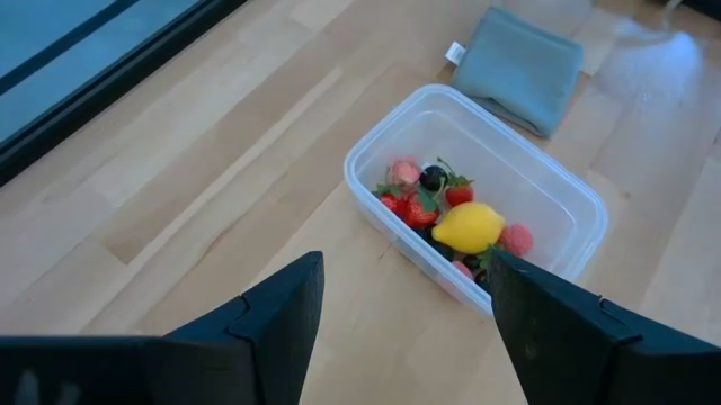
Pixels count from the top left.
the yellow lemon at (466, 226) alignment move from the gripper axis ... right by 7.5 cm / down by 6.4 cm
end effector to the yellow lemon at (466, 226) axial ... 18.2 cm
